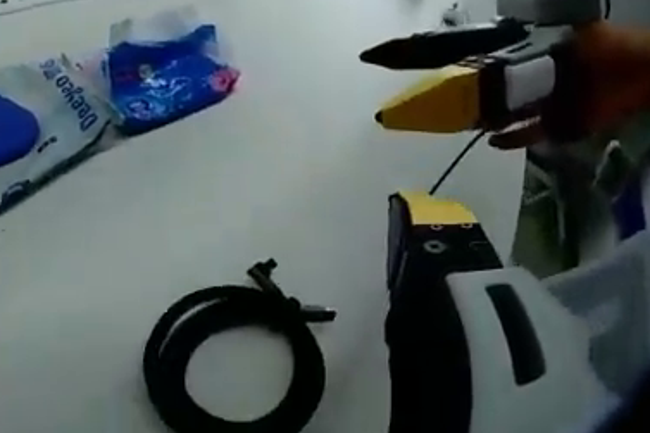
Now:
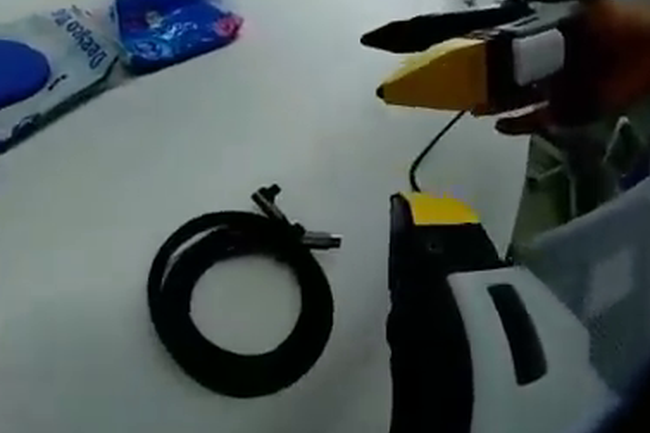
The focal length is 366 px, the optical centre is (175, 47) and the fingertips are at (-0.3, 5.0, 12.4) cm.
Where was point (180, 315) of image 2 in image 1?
[175, 384]
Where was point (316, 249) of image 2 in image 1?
[311, 322]
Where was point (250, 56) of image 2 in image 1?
[246, 112]
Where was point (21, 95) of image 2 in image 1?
[10, 157]
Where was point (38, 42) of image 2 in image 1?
[27, 97]
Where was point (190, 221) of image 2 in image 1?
[189, 295]
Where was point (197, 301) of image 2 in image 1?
[192, 370]
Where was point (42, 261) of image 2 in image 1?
[37, 332]
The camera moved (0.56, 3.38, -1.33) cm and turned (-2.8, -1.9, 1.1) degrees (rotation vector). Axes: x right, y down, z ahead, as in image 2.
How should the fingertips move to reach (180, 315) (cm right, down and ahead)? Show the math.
In image 1: (175, 384)
Lens distortion: too large to triangulate
Estimated depth ≈ 15.1 cm
Right of the camera ≈ 0.2 cm
Down from the camera ≈ 13.7 cm
Offset = (right, down, depth) - fingertips = (0.2, 13.7, 15.1) - (-0.3, 5.0, 12.4) = (0.5, 8.7, 2.7) cm
Is that point where the fingertips would close? no
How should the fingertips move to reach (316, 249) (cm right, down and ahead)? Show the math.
In image 1: (311, 322)
Lens distortion: too large to triangulate
Estimated depth ≈ 17.9 cm
Right of the camera ≈ 8.2 cm
Down from the camera ≈ 11.8 cm
Offset = (right, down, depth) - fingertips = (8.2, 11.8, 17.9) - (-0.3, 5.0, 12.4) = (8.5, 6.8, 5.5) cm
Is that point where the fingertips would close? no
